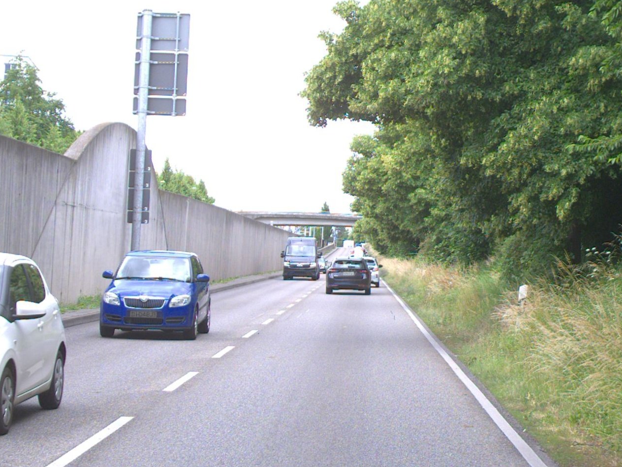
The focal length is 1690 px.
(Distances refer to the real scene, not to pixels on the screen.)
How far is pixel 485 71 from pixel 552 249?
159 inches

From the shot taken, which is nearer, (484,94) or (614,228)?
(484,94)

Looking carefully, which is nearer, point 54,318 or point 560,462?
point 560,462

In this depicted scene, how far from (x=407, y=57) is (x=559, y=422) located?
14.5 meters

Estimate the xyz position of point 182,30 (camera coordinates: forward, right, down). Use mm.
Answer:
(46893, -3569, -5574)

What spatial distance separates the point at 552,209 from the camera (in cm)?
2812

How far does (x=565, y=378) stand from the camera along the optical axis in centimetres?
1889

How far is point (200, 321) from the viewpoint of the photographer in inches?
1141

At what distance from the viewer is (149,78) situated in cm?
4684

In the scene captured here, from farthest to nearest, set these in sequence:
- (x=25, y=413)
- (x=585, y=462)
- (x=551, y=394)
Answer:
(x=551, y=394) > (x=25, y=413) > (x=585, y=462)

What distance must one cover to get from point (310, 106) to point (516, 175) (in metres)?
5.39

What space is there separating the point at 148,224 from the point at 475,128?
16384 mm

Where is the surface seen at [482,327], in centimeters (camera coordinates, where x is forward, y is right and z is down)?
(3688, 375, 205)

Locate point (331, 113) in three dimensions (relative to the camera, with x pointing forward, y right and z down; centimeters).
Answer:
(3082, 37, -218)

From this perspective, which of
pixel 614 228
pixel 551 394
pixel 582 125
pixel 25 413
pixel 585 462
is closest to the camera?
pixel 585 462

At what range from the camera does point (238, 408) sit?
17.1 m

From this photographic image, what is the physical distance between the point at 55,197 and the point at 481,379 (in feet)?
46.5

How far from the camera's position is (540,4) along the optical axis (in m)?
28.1

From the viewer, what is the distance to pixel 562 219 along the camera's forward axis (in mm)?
28185

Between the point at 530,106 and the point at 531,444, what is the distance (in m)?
18.7

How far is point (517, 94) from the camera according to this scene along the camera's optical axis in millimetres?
28937

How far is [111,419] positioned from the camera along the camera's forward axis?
15506mm

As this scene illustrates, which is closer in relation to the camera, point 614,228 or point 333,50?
point 333,50
